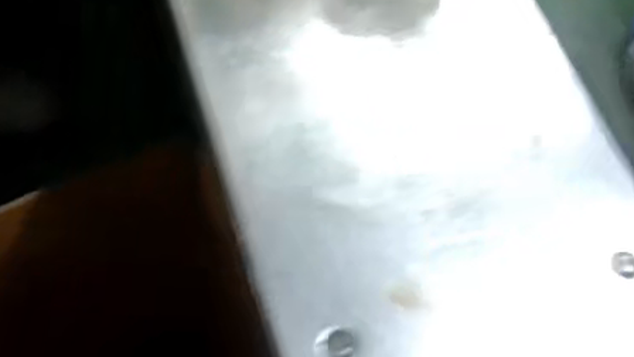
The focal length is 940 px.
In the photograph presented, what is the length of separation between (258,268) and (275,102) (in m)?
0.11

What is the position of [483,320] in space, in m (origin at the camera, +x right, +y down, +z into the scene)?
(0.091, 0.077, 0.520)

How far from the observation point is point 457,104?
595mm

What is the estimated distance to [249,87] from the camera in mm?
568

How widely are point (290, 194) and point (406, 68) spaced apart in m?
0.13

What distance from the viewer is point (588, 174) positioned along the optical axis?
1.866 feet

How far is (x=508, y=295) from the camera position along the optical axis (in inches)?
20.82

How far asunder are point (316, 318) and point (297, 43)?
0.18 meters

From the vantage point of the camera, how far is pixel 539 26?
2.100ft

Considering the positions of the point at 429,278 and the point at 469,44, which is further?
the point at 469,44

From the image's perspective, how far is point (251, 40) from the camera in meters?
0.59

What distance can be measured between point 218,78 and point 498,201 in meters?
0.18

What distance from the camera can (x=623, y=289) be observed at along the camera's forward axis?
0.54 metres

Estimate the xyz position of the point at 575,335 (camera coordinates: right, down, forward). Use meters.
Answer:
(0.143, 0.086, 0.524)

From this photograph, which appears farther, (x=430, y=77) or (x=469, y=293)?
(x=430, y=77)

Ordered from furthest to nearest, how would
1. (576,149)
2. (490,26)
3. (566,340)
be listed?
1. (490,26)
2. (576,149)
3. (566,340)

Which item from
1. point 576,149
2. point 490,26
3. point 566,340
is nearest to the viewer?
point 566,340

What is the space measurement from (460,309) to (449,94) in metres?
0.15

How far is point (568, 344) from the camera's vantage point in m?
0.52

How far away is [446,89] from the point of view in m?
0.60

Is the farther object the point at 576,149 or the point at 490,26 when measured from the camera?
the point at 490,26

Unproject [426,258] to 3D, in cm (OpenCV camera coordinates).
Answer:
(6.2, 4.4, 53.2)

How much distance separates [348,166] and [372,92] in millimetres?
60
